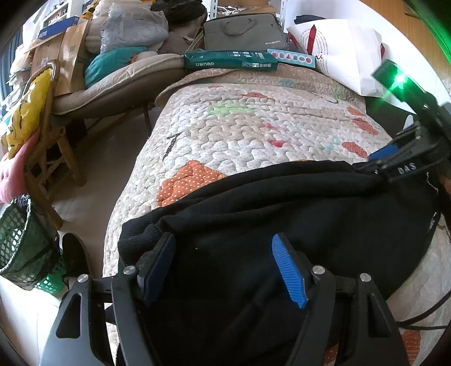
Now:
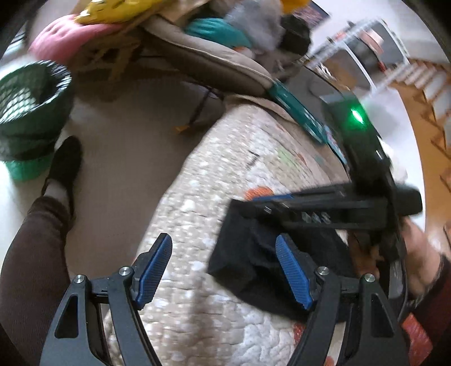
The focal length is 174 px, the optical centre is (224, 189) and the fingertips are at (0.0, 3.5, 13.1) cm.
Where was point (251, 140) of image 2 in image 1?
[171, 125]
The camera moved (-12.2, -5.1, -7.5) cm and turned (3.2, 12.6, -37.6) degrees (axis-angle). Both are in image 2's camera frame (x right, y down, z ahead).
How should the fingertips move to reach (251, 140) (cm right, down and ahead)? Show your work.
In image 1: (171, 125)
Lens distortion: small
With the camera's turn undone = (171, 125) rotated by (-3.2, -12.6, 37.6) degrees = (182, 100)
Disparity in x = 182 − 251 = -69 px
Pixels from centre = 182 − 224 = -42 px
Depth = (focal length × move right − pixels from centre × move ahead) / disparity = (174 × (-12.2) − (-42) × (-7.5)) / (-69) = (-2122.8 − 315) / (-69) = -2437.8 / (-69) = 35.3 cm
Right of the camera ≈ 5.7 cm
Down from the camera ≈ -10.2 cm
Offset = (right, down, depth) − fingertips = (5.7, -10.2, 35.3) − (0.0, 3.5, 13.1) = (5.7, -13.7, 22.2) cm
Would the fingertips close on that exact spot? no
